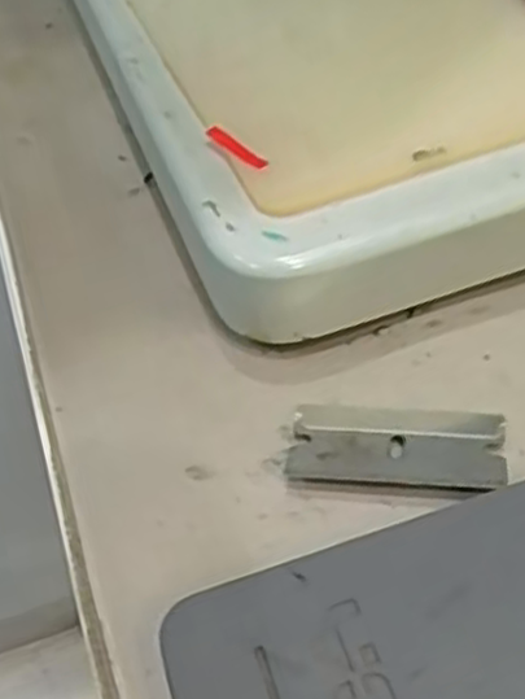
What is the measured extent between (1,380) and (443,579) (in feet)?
2.210

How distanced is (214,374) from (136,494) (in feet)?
0.098

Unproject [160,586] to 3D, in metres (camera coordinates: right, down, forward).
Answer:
(-0.017, 0.040, 0.145)

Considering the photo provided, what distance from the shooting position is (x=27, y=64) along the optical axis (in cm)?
26.7

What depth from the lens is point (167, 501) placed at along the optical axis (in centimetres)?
15.6

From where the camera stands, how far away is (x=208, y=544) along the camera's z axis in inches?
5.89

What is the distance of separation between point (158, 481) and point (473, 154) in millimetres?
90

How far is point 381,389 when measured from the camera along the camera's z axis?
168 millimetres

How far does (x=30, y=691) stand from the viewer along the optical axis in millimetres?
968

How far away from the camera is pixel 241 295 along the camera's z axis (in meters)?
0.167

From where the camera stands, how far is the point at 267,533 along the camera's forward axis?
15.1cm

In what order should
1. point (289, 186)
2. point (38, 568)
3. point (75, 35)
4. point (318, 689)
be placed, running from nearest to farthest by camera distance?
point (318, 689) → point (289, 186) → point (75, 35) → point (38, 568)

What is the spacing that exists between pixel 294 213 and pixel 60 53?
0.435ft

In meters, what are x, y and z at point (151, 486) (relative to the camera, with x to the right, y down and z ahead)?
(-0.020, 0.025, 0.158)

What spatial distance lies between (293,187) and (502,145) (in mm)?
45

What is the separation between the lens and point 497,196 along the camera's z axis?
0.558 ft

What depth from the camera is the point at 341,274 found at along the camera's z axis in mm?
164

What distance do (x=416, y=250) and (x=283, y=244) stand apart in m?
0.026

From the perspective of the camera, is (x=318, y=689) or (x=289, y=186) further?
(x=289, y=186)

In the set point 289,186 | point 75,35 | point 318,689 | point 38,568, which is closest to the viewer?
point 318,689

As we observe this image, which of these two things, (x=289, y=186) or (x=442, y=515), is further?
(x=289, y=186)

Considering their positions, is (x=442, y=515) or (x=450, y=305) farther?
(x=450, y=305)

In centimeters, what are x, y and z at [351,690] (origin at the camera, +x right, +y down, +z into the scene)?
(1.3, 5.1, 12.6)
